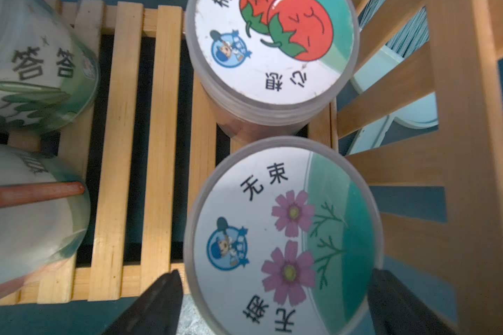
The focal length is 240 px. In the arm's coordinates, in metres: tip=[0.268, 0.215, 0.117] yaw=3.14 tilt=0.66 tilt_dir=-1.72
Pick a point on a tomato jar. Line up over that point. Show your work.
Tomato jar: at (272, 27)
Where the gripper would land: (270, 288)
Gap right in the picture ≈ 0.000 m
Gap up in the picture ≈ 0.107 m
Picture right, in the arm's axes = (cos(yaw), sin(yaw)) = (cos(3.14), sin(3.14)) = (-1.000, 0.002)
Picture up, in the arm's axes = (-sin(yaw), cos(yaw)) = (-0.002, -1.000)
Move = gap right × picture right + gap up × picture up = 0.000 × (-1.000, 0.002) + 0.107 × (-0.002, -1.000) = (0.000, -0.107) m
New position = tip + move = (0.268, 0.215) + (0.000, -0.107) = (0.268, 0.108) m
Distance to move = √(0.000² + (-0.107)²) = 0.107 m
Lined up to begin with (within 0.02 m)? 0.107 ≥ 0.02, so no
